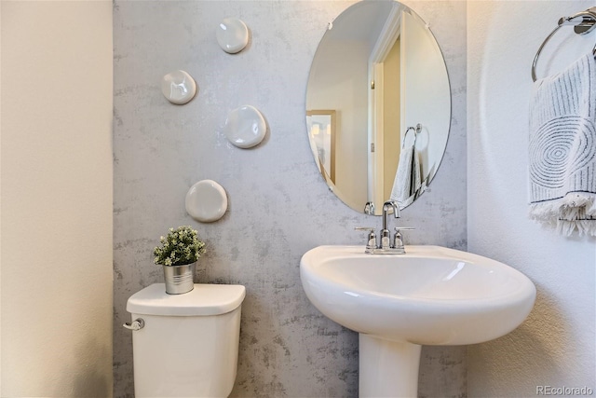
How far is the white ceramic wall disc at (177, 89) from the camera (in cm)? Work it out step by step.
Endpoints: (161, 87), (197, 87)
Actual size ≈ 13.6 cm
Size in pixels = 197 - 161 = 36 px
Focal length ≈ 270 px
Depth = focal length * actual size / size in pixels = 270 * 13.6 / 36 = 102.0 cm
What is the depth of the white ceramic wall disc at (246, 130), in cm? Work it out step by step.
Endpoints: (246, 105), (246, 149)
Actual size ≈ 16.5 cm
Size in pixels = 149 - 105 = 44 px
Depth = focal length * actual size / size in pixels = 270 * 16.5 / 44 = 101.2 cm
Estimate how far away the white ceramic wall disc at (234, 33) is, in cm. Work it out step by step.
Endpoints: (232, 17), (232, 54)
Actual size ≈ 13.8 cm
Size in pixels = 54 - 17 = 37 px
Depth = focal length * actual size / size in pixels = 270 * 13.8 / 37 = 100.7 cm
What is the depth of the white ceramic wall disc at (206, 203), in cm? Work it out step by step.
Endpoints: (184, 201), (228, 201)
Actual size ≈ 16.3 cm
Size in pixels = 228 - 184 = 44 px
Depth = focal length * actual size / size in pixels = 270 * 16.3 / 44 = 100.0 cm
